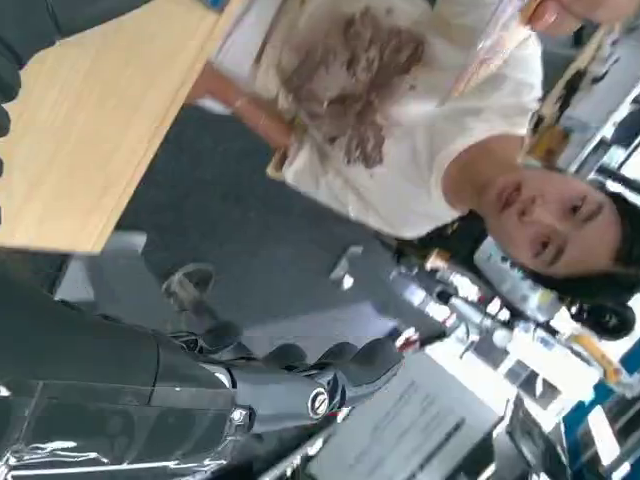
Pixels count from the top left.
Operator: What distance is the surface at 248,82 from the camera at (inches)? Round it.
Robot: Approximately 34 in.
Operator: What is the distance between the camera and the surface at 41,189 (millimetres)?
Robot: About 478 mm from the camera.
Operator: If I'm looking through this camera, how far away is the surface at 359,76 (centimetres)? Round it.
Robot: It's roughly 76 cm from the lens.
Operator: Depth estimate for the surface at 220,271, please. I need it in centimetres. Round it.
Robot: I'd estimate 234 cm.
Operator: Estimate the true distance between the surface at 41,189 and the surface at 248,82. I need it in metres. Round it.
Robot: Straight line: 0.49 m.
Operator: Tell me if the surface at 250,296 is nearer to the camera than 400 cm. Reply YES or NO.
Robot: YES.
